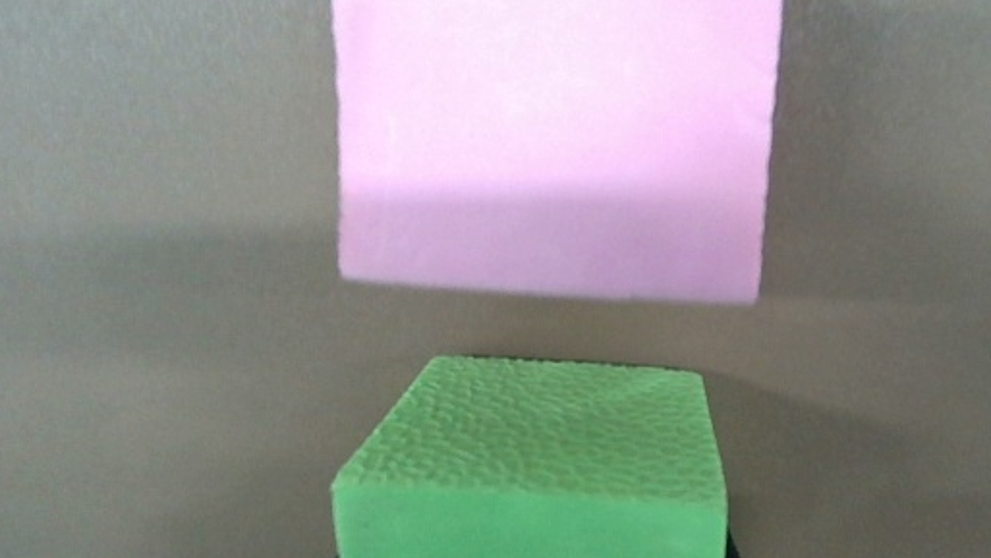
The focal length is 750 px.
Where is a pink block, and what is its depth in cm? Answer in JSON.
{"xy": [559, 14], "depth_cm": 9.8}
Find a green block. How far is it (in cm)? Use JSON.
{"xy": [534, 512], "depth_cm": 11.1}
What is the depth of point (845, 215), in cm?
15.8
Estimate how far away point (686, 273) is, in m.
0.105
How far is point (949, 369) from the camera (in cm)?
16.5
